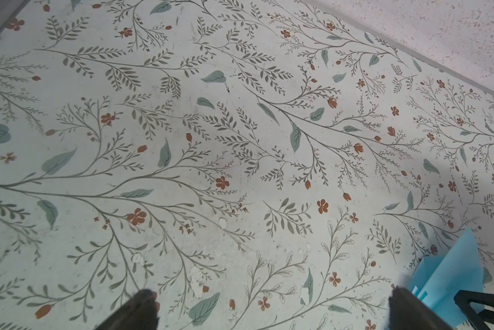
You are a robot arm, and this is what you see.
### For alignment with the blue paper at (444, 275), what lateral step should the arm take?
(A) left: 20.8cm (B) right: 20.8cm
B

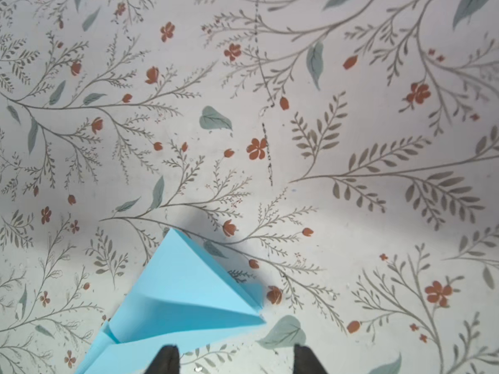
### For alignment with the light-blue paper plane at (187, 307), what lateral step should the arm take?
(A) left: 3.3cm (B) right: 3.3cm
A

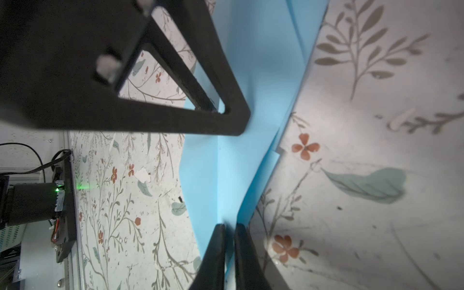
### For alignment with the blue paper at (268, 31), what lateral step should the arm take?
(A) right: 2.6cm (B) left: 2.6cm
A

